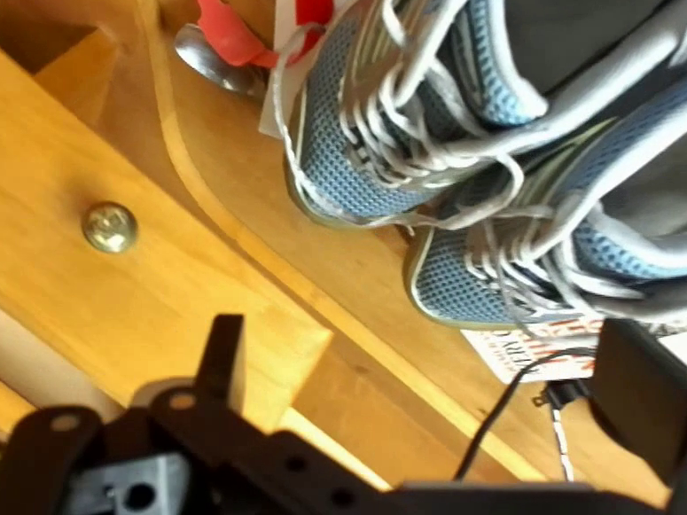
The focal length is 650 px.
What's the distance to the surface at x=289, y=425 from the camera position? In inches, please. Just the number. 15
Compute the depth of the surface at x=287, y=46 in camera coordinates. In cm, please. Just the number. 36
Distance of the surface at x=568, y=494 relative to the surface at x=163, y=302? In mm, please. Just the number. 195
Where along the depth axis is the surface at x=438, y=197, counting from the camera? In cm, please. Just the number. 32
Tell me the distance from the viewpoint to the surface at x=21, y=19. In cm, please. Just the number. 46
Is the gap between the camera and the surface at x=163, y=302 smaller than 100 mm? no
